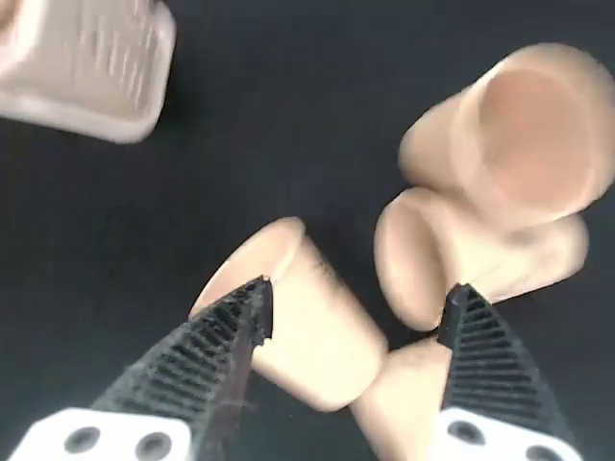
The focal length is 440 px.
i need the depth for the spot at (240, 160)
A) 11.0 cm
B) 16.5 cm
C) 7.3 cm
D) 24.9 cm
D)
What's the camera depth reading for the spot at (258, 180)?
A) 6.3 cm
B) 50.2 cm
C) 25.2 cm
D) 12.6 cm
C)
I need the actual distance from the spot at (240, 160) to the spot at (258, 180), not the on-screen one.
1.5 cm
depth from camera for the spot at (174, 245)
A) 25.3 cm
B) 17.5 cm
A)
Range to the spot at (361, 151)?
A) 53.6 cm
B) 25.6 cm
B)
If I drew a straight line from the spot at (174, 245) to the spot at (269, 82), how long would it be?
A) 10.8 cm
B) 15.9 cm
A)
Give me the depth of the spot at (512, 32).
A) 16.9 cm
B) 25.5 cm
B)
